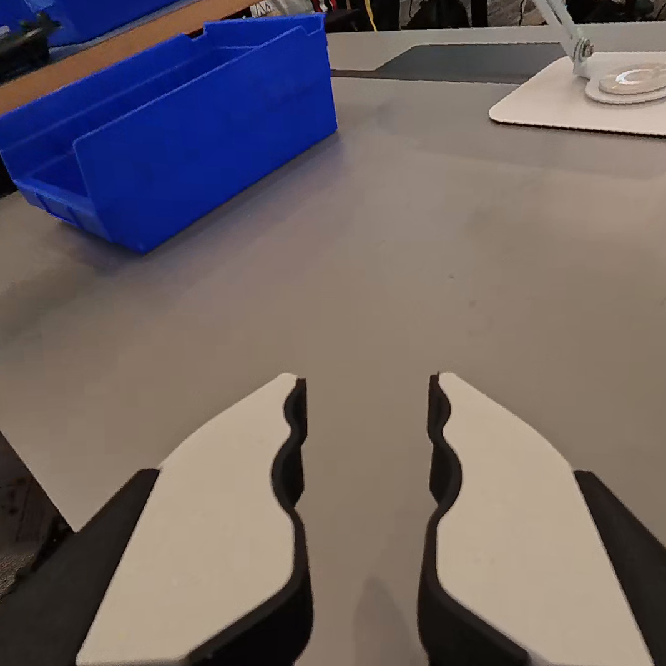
Query: distance camera pixel (50,117)
Result: 23.4 inches.
Query: Which object has the greater depth, pixel (301,645) or pixel (262,213)?
Result: Pixel (262,213).
Query: Please report the distance between the lens and the box at (186,129).
Result: 18.8 inches.
